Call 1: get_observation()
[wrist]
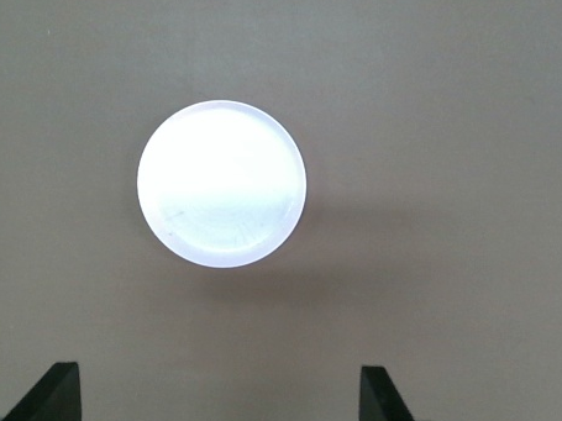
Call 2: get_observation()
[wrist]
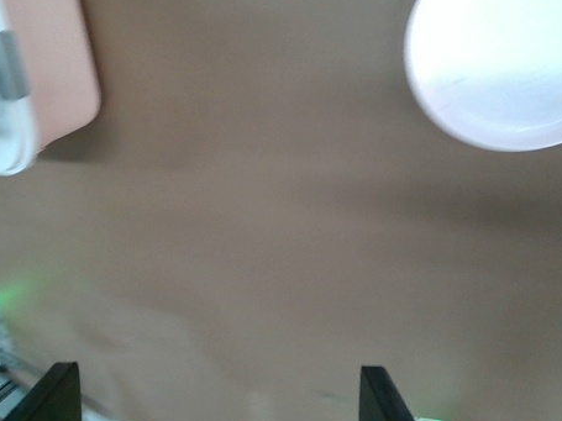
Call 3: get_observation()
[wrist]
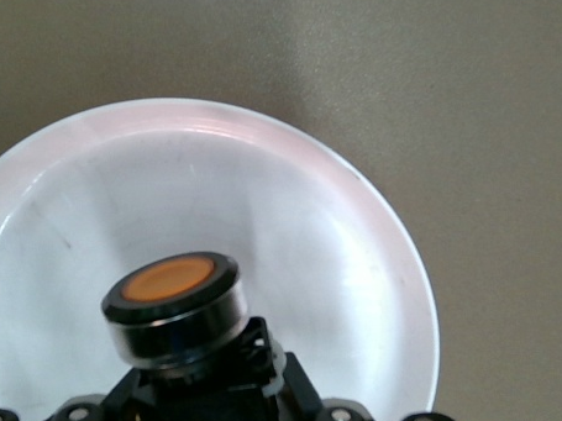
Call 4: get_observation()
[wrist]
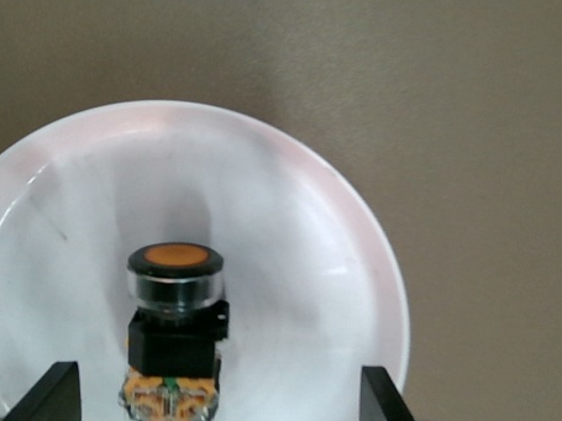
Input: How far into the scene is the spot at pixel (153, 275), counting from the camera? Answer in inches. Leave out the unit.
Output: 6.2
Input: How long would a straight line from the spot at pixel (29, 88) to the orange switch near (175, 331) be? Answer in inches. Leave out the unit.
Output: 4.2
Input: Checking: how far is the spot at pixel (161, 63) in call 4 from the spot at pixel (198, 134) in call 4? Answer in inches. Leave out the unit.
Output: 1.3
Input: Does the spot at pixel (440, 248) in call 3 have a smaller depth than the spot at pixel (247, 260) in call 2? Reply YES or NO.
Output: YES
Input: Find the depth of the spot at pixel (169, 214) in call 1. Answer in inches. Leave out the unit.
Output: 21.0
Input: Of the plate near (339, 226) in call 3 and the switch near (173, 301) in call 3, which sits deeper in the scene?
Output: plate
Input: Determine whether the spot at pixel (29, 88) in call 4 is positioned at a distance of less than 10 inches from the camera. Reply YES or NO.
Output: YES
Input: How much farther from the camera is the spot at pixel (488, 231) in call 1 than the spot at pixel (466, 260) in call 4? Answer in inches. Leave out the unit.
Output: 13.9
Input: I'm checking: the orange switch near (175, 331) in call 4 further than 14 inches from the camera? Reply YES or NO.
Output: NO
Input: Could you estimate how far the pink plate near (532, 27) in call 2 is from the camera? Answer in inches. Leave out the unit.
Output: 15.7
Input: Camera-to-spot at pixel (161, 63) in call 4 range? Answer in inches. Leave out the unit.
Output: 7.0
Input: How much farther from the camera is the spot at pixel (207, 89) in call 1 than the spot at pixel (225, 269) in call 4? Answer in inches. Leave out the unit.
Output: 12.9
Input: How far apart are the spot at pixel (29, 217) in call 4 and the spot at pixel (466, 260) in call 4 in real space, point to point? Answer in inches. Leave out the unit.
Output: 6.9
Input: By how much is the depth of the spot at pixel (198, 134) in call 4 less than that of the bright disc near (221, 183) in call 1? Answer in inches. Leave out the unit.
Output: 14.1
